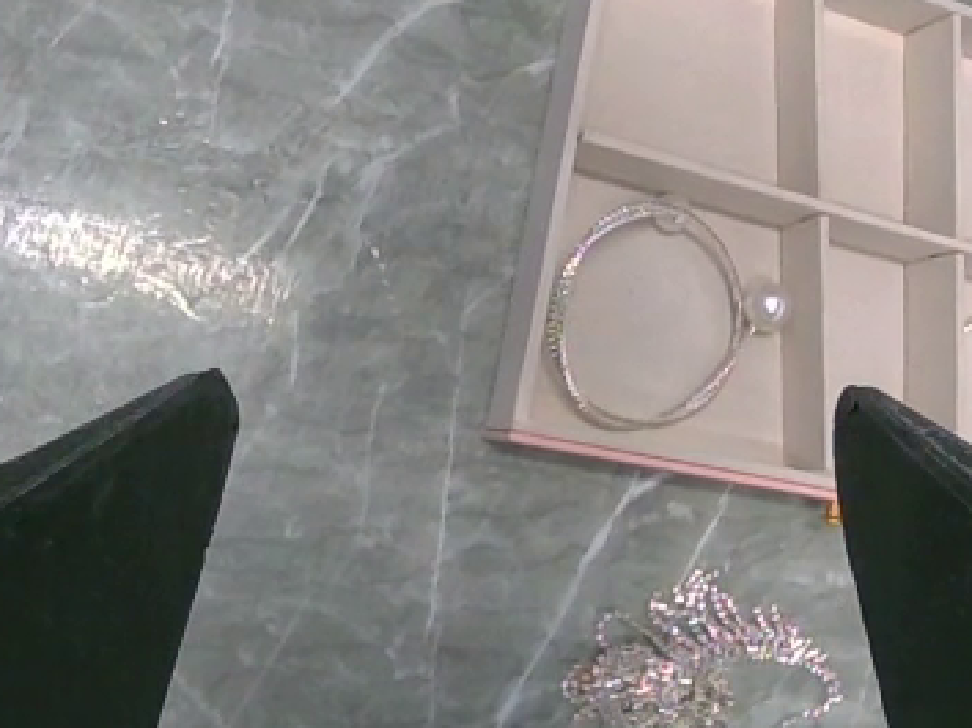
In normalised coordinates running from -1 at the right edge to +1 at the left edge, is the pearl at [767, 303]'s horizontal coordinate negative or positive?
negative
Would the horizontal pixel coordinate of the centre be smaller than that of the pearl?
yes
